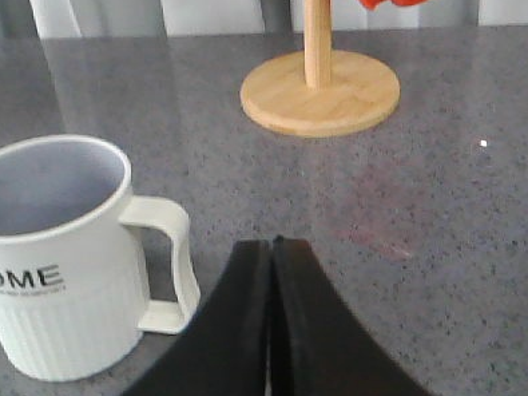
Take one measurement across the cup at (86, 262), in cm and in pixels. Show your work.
Real size ≈ 11.7 cm
Opposite edges: (30, 139), (127, 352)
Size in the image = √((127 - 30)² + (352 - 139)²) = 234 px
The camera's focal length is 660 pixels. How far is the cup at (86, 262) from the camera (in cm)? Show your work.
Depth = focal length × real size / size in the image = 660 × 11.7 / 234 = 33.0 cm
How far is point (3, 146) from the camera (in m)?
0.52
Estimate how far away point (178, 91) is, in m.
0.58
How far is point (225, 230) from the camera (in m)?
0.41
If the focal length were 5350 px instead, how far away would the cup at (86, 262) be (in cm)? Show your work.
Depth = focal length × real size / size in the image = 5350 × 11.7 / 234 = 267.5 cm
